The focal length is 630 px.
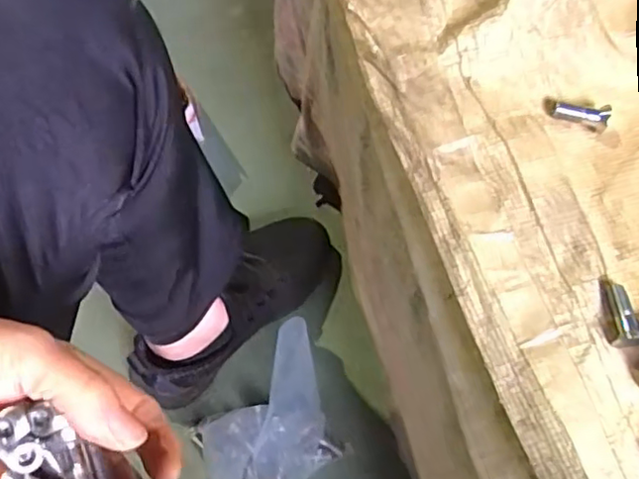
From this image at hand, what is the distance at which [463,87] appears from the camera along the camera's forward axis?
1.333ft

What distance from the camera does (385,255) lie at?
0.472 m

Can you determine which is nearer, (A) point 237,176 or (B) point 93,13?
(B) point 93,13

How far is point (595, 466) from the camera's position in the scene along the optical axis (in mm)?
326

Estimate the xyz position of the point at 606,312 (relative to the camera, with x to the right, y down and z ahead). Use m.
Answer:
(0.168, 0.043, 0.367)

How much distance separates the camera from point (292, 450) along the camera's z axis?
1.988 ft

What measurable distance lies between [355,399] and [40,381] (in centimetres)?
47.1

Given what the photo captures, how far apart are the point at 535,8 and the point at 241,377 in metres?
0.438

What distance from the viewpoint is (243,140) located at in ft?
2.700

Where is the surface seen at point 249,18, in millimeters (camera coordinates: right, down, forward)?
(-94, -296, 838)

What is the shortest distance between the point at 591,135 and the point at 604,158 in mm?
19

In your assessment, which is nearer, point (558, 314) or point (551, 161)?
point (558, 314)

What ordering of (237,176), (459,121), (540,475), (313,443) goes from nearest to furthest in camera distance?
(540,475), (459,121), (313,443), (237,176)

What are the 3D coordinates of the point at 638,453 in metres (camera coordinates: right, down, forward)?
(0.171, 0.115, 0.337)

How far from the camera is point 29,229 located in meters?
0.319

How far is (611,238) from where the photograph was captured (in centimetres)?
38.9

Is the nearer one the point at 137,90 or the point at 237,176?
the point at 137,90

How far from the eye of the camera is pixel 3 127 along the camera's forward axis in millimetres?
296

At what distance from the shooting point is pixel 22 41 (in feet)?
0.941

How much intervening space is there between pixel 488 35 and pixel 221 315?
318mm

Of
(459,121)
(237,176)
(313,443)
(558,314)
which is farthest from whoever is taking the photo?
(237,176)

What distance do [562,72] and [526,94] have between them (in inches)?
1.28

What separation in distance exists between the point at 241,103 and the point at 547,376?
0.599m
